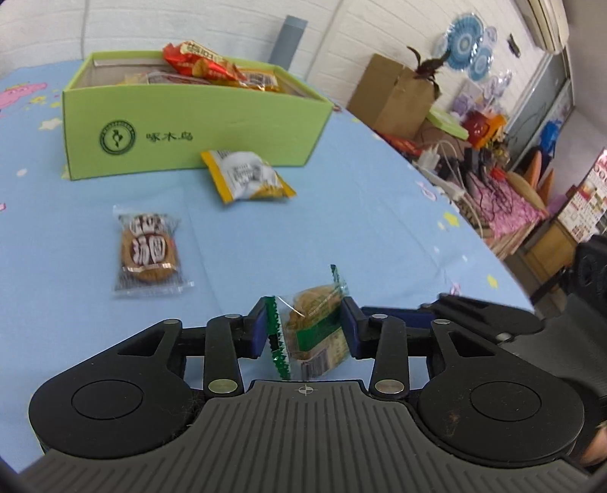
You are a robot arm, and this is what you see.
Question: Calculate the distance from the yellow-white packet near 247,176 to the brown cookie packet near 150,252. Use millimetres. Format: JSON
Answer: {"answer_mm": 121}

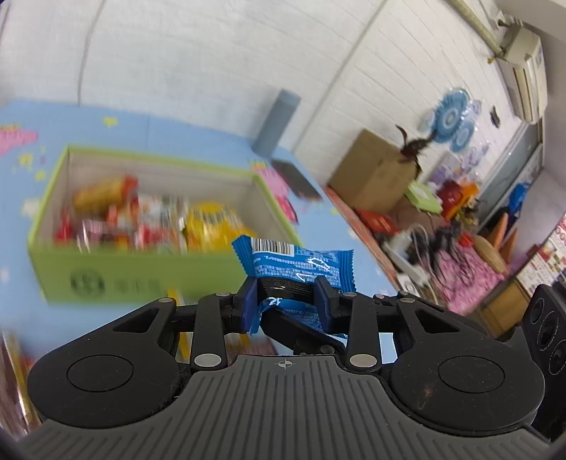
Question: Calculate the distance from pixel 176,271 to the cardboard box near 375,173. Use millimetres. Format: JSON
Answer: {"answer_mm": 770}

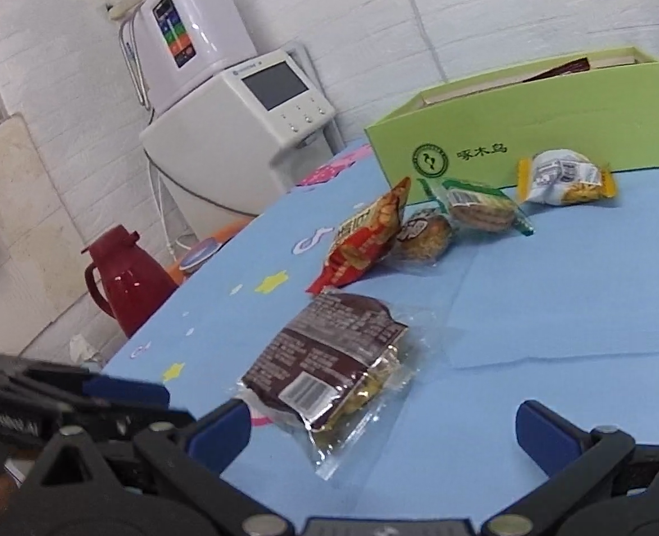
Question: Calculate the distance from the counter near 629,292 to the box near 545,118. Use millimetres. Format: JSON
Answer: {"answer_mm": 184}

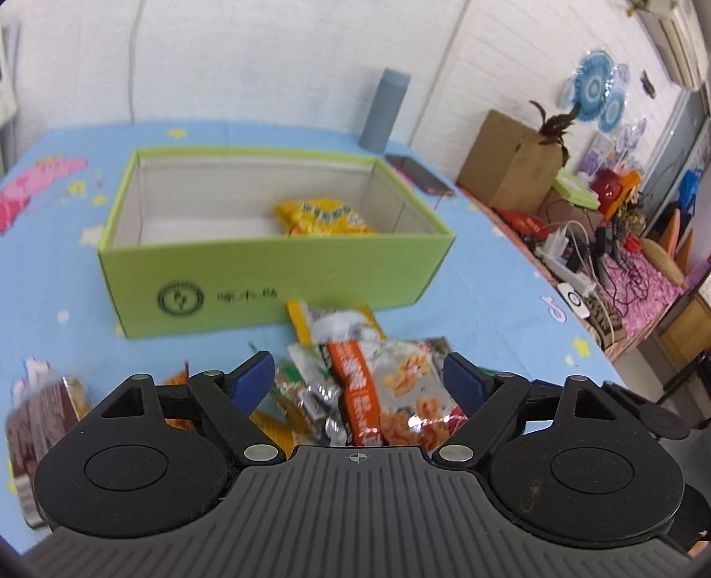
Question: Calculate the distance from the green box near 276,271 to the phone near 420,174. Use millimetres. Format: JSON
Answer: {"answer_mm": 488}

